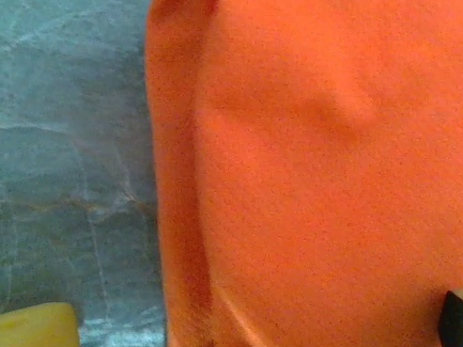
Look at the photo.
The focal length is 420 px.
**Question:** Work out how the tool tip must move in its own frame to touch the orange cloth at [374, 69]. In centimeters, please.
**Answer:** Right 2.6 cm / up 4.9 cm / forward 2.3 cm

